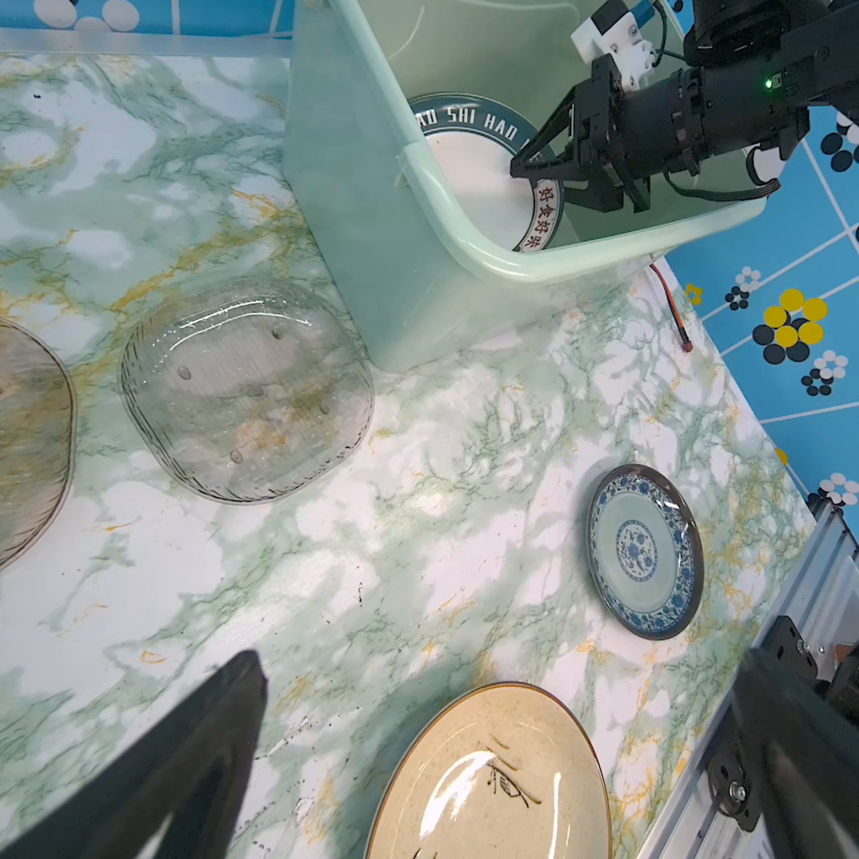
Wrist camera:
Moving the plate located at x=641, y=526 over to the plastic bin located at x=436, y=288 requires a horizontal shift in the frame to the left.
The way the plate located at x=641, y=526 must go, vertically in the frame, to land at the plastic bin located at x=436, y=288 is up.
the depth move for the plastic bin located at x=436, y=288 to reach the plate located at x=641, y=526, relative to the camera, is farther
